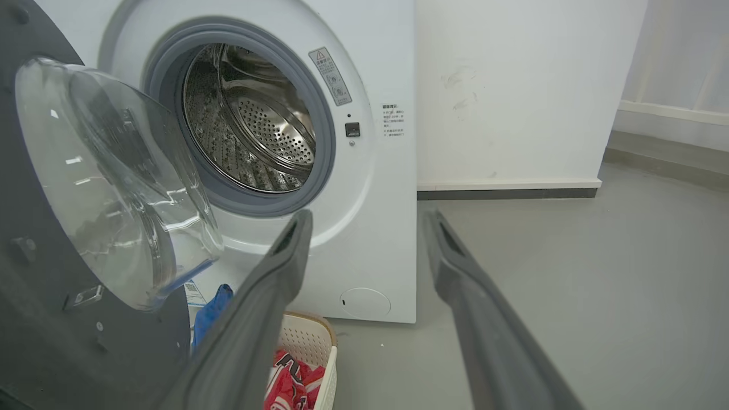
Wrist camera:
From the camera's viewpoint, the closer of the point at (x=511, y=144) and the machine located at (x=364, y=171) is the machine located at (x=364, y=171).
The point at (x=545, y=105) appears at a camera distance of 91.3 cm.
The photo places the point at (x=253, y=130) at a depth of 88.0 cm.
Of the point at (x=615, y=171) and the point at (x=134, y=20), nearest the camera position is the point at (x=134, y=20).
Between the point at (x=257, y=83) and the point at (x=635, y=61), the more distant from the lens is the point at (x=635, y=61).
The straight-line distance between the point at (x=635, y=61) and the point at (x=615, y=171) is 46.3 cm.
The segment joining the point at (x=134, y=20) and the machine located at (x=364, y=171) has a length of 42.0 cm.
